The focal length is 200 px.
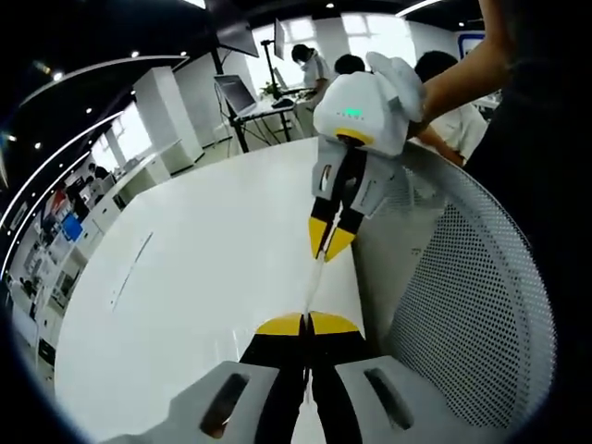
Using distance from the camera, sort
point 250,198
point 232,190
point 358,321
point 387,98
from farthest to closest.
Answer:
point 232,190
point 250,198
point 358,321
point 387,98

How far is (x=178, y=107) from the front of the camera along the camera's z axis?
3.216m

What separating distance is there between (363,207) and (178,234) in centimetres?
48.1

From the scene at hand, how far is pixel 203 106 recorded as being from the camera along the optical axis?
3.757 metres

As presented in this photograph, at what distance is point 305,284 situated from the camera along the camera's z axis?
27.6cm

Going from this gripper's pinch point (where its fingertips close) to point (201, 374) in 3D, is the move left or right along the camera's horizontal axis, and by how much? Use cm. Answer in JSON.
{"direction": "left", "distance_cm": 14.0}

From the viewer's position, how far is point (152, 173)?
2296 millimetres

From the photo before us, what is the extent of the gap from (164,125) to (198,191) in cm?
417.2

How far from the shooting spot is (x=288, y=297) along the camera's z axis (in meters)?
0.265

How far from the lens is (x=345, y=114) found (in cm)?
11.3

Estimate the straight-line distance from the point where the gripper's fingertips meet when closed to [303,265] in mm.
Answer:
179

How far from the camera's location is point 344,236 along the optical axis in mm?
198

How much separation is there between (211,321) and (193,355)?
0.067 metres

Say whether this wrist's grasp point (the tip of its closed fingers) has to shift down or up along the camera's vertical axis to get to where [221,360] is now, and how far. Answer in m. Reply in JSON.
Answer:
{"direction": "down", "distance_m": 0.137}

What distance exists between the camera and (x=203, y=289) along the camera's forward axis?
0.999 feet

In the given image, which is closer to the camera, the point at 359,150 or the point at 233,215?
the point at 359,150

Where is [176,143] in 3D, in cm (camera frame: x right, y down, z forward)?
(-264.1, -166.4, 326.7)

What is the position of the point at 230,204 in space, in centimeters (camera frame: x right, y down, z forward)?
(-18.6, -4.8, 49.1)

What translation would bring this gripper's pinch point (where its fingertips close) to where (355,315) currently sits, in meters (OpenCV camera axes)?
(0.070, 0.067, 0.098)

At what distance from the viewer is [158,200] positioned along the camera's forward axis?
709mm

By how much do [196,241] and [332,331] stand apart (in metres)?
0.416

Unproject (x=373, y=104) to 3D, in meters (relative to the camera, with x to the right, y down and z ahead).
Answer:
(0.047, -0.078, 0.106)

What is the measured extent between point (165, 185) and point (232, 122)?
490 millimetres

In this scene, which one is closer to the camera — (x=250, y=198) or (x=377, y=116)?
(x=377, y=116)

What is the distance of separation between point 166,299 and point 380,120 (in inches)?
16.91

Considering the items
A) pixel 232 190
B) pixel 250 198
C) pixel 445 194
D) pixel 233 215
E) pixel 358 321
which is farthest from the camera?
pixel 232 190

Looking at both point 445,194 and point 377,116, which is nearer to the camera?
point 377,116
